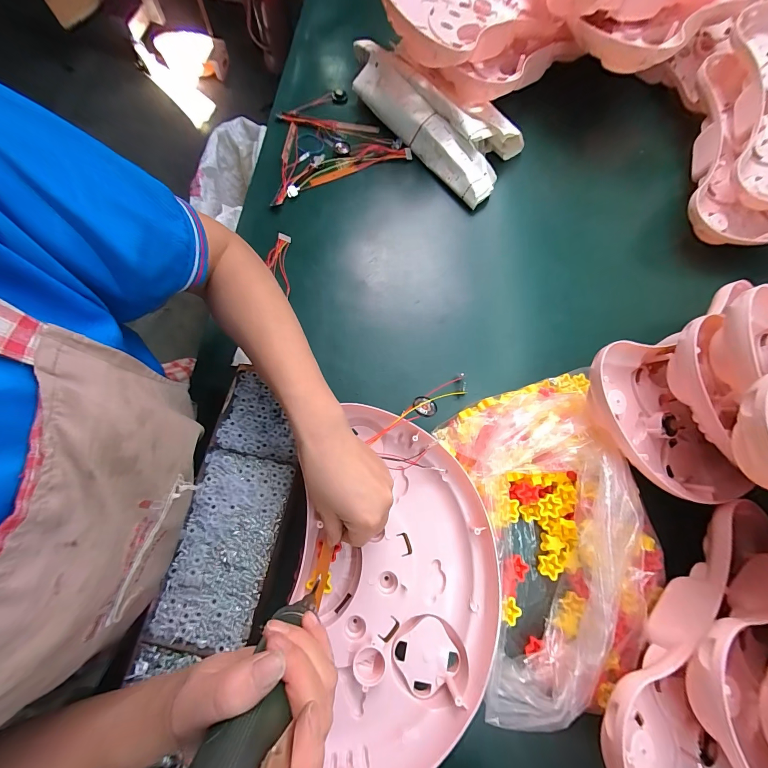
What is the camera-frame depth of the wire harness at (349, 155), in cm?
54.0
